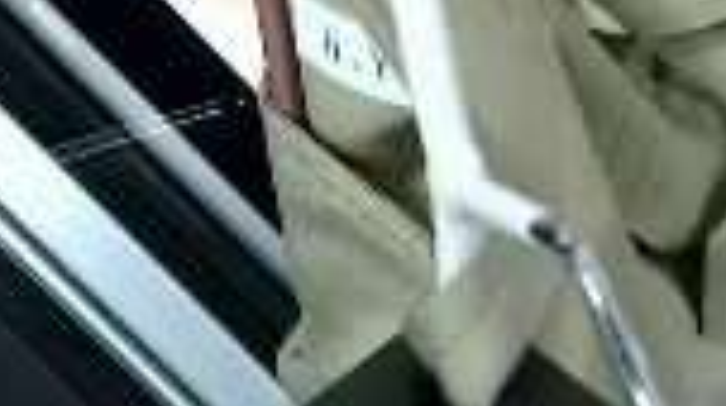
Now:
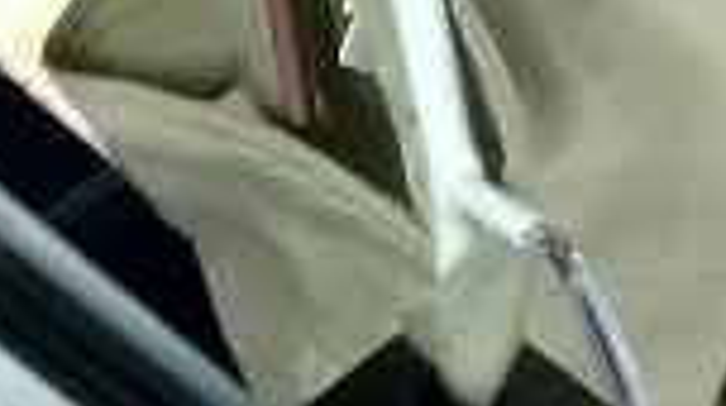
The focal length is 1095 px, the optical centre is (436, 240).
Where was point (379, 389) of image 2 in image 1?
on the gripper
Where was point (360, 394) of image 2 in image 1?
on the gripper
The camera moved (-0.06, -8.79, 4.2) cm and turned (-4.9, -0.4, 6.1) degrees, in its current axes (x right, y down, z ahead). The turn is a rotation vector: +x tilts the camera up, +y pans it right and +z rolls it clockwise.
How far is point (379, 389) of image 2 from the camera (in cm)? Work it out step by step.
Same point in image 1: it moves with the camera, so can't triangulate
Depth ≈ 13.6 cm
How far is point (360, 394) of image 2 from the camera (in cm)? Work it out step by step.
Same point in image 1: it moves with the camera, so can't triangulate
Depth ≈ 13.5 cm
